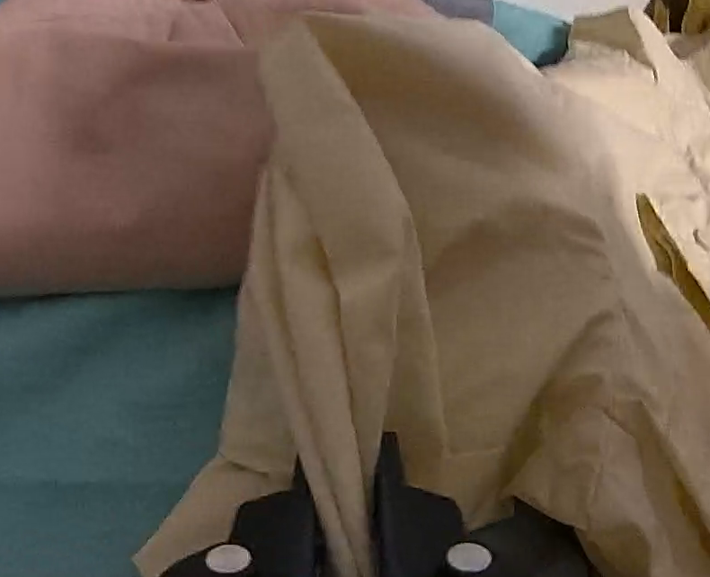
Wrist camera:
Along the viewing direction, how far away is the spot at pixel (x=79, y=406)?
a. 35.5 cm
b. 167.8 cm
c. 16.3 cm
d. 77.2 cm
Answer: c
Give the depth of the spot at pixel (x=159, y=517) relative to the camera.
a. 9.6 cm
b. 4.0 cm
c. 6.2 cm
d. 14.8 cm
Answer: d
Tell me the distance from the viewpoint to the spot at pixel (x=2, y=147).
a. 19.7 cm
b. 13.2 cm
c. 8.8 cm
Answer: a
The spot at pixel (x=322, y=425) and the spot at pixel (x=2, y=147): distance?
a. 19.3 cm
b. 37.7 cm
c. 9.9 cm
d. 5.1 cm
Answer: a
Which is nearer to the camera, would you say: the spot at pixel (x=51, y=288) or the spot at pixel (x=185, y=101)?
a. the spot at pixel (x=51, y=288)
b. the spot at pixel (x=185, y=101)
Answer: a
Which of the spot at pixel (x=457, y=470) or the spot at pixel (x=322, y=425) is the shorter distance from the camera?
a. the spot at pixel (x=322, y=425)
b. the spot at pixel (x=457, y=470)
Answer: a
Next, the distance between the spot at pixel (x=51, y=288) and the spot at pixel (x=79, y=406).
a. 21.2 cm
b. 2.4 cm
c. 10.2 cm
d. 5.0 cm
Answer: d
